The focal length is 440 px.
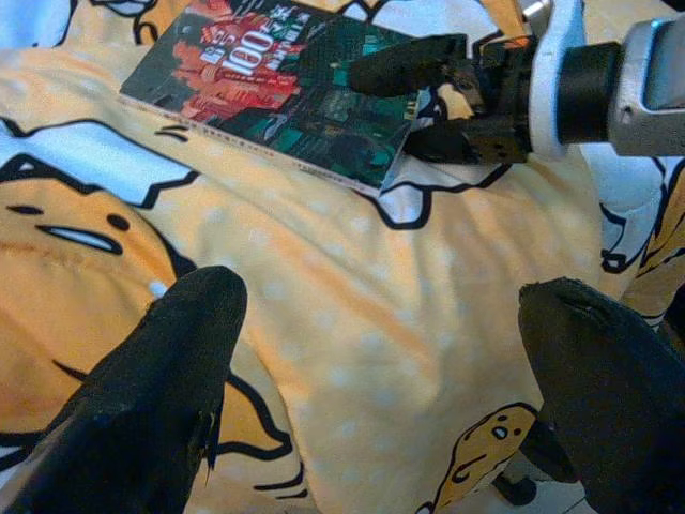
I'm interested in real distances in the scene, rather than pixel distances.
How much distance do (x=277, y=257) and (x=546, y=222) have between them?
18.0cm

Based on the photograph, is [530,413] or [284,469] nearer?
[284,469]

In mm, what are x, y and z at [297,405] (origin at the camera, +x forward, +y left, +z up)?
(213, 24, -72)

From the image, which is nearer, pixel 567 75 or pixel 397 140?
pixel 567 75

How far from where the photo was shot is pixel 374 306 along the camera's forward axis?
0.769ft

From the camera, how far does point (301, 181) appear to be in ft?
0.88

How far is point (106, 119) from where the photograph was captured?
10.84 inches

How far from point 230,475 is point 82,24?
357mm

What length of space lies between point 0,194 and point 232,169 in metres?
0.11

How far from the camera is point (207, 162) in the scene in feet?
0.88

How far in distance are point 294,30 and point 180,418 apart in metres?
0.33

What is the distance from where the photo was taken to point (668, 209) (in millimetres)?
343

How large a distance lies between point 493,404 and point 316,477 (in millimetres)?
173

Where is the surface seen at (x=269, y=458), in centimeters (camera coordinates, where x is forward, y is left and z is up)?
(21.0, 3.7, -9.7)

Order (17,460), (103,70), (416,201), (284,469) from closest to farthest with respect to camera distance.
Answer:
(17,460)
(284,469)
(416,201)
(103,70)

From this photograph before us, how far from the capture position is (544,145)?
0.21 m

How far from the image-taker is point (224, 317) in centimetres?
8.7

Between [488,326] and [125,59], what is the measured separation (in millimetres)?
322

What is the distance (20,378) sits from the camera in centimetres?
17.7

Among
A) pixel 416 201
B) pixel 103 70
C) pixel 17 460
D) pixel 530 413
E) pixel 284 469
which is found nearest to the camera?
pixel 17 460

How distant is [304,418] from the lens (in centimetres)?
21.5

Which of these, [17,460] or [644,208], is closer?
[17,460]

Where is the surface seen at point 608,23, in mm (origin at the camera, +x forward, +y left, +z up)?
(381, -233, 209)
